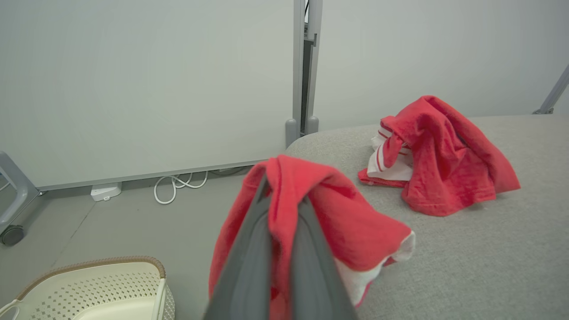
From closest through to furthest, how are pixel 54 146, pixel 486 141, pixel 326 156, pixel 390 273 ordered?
pixel 390 273
pixel 486 141
pixel 326 156
pixel 54 146

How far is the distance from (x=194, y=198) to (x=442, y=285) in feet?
2.438

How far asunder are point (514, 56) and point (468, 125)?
81.4 centimetres

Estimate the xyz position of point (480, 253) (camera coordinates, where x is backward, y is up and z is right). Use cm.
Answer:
(-21.1, -9.7, 20.3)

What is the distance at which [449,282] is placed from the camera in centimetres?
19.5

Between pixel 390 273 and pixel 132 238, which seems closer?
pixel 390 273

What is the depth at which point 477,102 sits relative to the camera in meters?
0.794

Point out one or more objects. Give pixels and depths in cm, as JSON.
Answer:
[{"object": "basket", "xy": [89, 284], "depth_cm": 44.4}]

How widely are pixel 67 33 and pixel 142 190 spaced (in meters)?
0.529

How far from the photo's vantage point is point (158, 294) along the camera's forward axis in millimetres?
372

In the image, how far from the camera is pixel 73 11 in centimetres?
46.4

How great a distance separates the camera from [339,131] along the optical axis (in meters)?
0.454

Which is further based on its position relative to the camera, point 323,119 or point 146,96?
point 323,119

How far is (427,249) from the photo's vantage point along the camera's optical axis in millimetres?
221

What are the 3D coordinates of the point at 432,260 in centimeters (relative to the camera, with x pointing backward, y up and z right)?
(-21.3, -10.3, 15.1)

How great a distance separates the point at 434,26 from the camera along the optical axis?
610 millimetres

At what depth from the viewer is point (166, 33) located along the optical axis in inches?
20.77

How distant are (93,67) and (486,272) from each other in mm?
842
